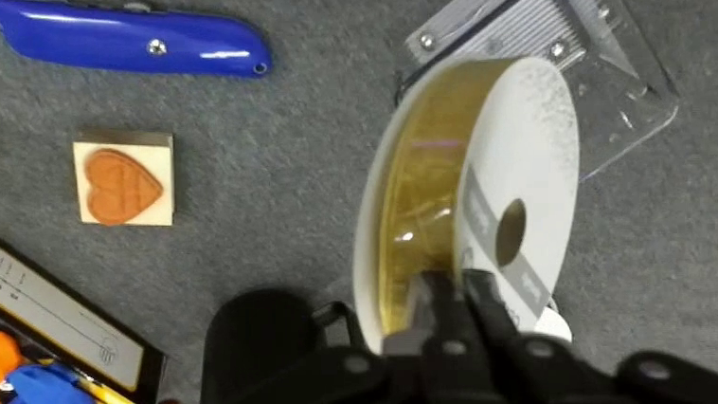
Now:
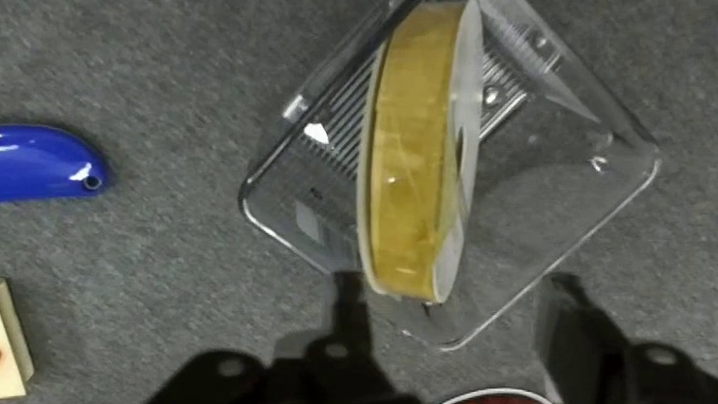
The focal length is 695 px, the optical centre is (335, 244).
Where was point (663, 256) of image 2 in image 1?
[656, 193]
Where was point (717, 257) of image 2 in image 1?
[695, 200]
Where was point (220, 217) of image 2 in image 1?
[341, 111]
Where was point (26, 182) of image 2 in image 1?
[216, 60]
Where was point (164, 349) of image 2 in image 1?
[273, 208]
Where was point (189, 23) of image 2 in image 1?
out of view
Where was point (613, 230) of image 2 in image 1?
[624, 167]
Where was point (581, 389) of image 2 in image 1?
on the gripper
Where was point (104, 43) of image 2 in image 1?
out of view
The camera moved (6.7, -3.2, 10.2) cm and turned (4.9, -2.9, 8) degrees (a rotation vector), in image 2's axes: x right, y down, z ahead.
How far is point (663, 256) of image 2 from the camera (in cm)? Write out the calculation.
Same point in image 1: (656, 193)
Lens distortion: small
Corrected for the turn = (656, 193) rotated by (-4.9, 2.9, -8) degrees = (691, 204)
Parallax in y = 204 - 256 = -52 px
Pixels from centre = 204 - 244 = -40 px
Depth = (focal length · move down - pixels from centre · move ahead) / parallax = (695 · (-3.2) - (-40) · 10.2) / (-52) = (-2224 - (-408)) / (-52) = -1816 / (-52) = 34.9 cm
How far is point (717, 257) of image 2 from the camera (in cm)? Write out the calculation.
Same point in image 1: (695, 200)
Lens distortion: small
Corrected for the turn = (695, 200) rotated by (-4.9, 2.9, -8) degrees = (733, 206)
Parallax in y = 206 - 257 = -51 px
Pixels from centre = 206 - 244 = -38 px
Depth = (focal length · move down - pixels from centre · move ahead) / parallax = (695 · (-3.2) - (-38) · 10.2) / (-51) = (-2224 - (-387.6)) / (-51) = -1836.4 / (-51) = 36.0 cm
